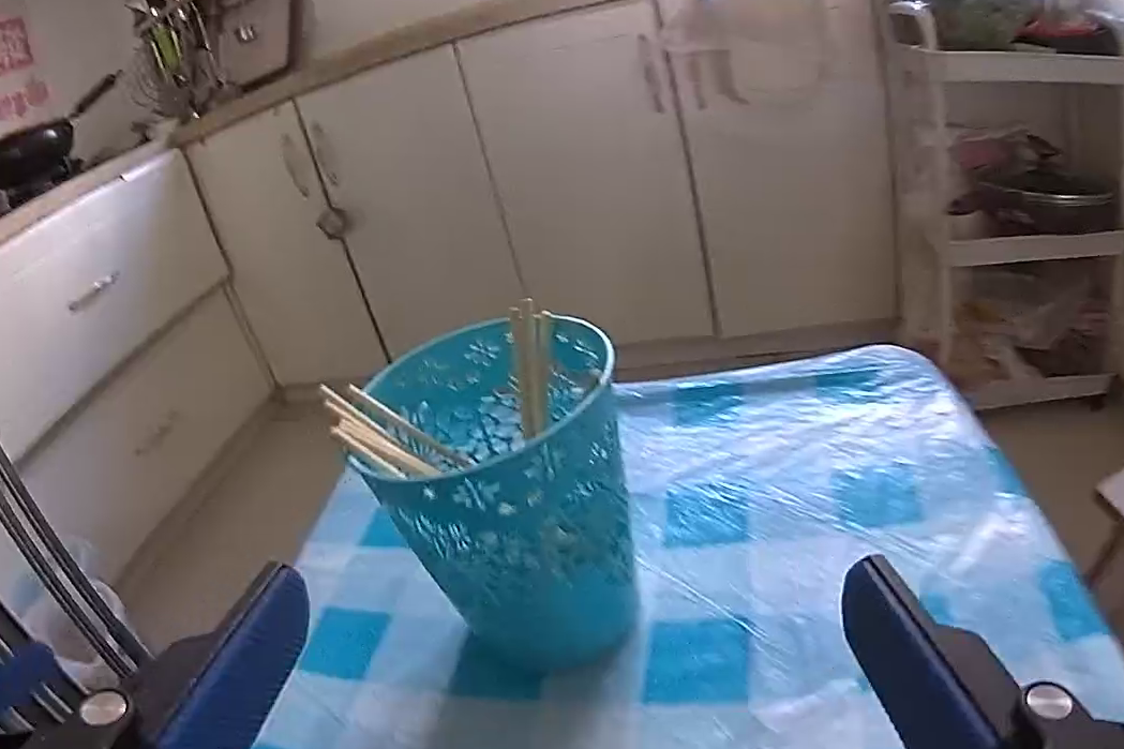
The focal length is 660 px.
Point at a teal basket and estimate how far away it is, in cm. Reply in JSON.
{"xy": [525, 535], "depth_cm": 27.6}
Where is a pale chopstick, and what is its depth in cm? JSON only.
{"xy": [376, 408], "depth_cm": 32.2}
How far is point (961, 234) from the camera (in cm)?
84.7
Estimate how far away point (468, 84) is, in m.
1.10
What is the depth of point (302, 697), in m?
0.35
